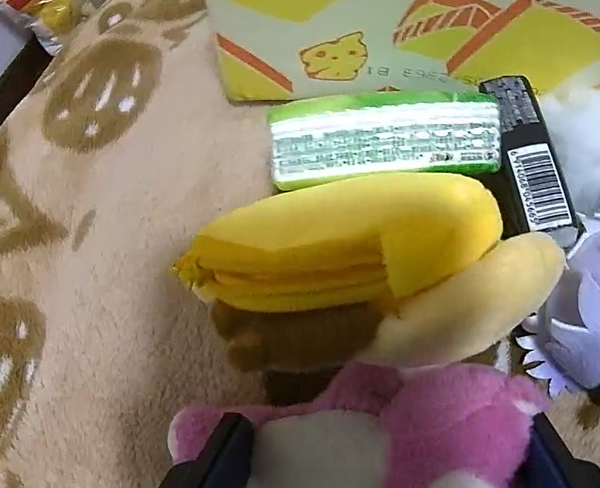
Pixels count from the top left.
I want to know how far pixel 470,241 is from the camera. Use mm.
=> approx. 100 millimeters
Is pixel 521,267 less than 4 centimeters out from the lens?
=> no
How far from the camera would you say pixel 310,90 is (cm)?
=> approx. 19.1 centimeters
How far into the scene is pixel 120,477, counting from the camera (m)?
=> approx. 0.139 meters
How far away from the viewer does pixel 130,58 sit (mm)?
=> approx. 254 millimeters
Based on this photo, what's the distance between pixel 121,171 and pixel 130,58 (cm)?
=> approx. 9.8 centimeters
